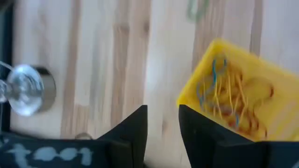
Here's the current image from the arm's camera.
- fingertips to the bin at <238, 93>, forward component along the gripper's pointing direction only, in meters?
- approximately 0.132m
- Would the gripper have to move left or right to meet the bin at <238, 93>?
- right
